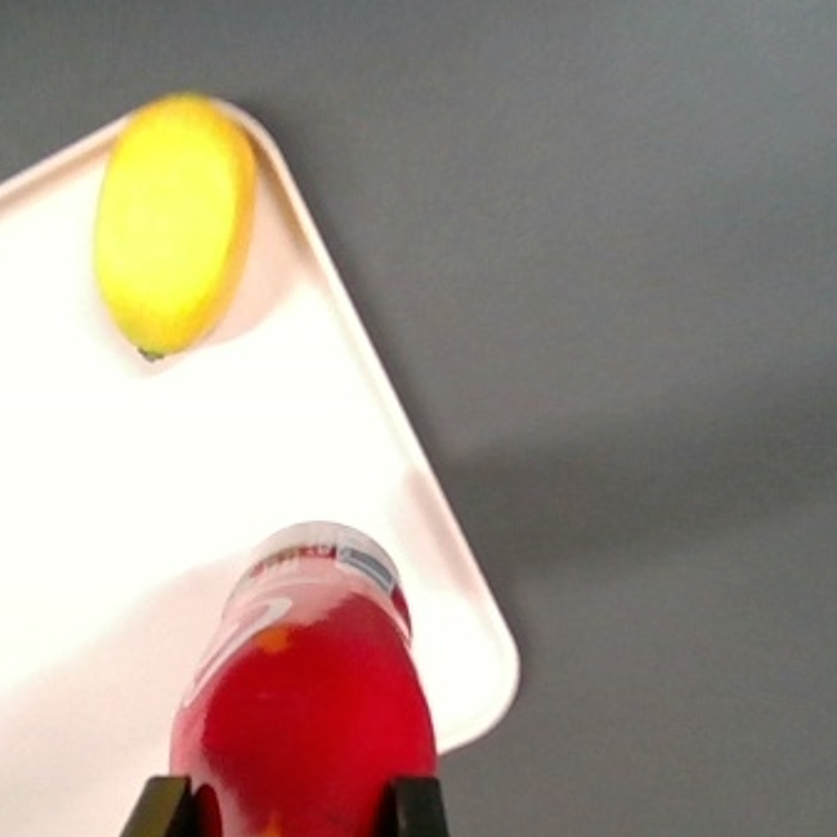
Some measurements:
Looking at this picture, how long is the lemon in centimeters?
~8.2 cm
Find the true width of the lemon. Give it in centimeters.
~4.8 cm
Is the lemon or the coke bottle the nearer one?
the coke bottle
